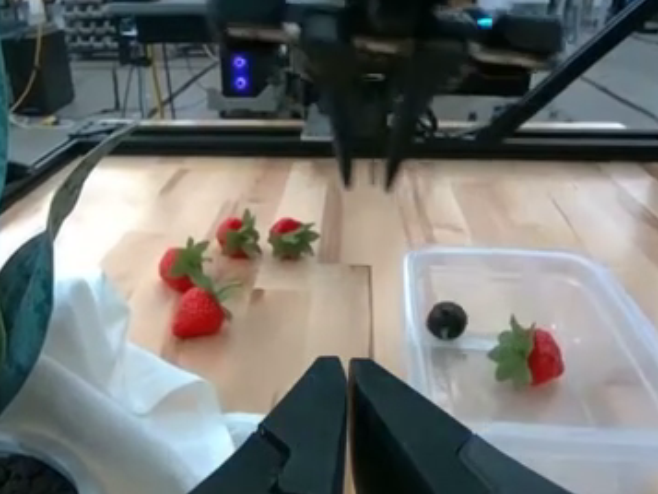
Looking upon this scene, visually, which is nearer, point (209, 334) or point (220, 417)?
point (220, 417)

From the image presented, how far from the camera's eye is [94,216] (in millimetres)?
582

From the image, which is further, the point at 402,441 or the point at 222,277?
the point at 222,277

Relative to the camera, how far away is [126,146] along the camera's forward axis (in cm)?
76.4

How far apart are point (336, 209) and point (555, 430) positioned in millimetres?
368

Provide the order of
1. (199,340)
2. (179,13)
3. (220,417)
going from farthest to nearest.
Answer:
(179,13) → (199,340) → (220,417)

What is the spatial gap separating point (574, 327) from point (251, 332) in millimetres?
217

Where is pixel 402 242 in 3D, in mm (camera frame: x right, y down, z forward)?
(65, -4, 542)

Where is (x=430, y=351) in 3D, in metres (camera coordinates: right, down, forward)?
(0.066, 0.068, 0.393)

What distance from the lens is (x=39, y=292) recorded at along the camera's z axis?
15.6 cm

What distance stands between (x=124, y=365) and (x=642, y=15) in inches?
27.74

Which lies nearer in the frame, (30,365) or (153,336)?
(30,365)

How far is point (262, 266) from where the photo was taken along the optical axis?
0.493 metres

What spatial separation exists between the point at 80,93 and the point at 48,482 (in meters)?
4.537

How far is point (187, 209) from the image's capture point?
600 millimetres

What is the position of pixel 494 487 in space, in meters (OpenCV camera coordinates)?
(0.017, 0.025, 0.061)

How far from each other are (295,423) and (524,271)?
15.32 inches

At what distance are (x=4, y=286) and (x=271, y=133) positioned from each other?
0.639 meters

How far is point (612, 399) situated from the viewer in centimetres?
34.3

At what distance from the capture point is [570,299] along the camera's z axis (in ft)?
1.378

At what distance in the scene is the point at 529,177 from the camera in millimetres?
695

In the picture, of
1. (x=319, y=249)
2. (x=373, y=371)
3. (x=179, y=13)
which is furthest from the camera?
(x=179, y=13)

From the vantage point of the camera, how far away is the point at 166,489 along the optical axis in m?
0.193
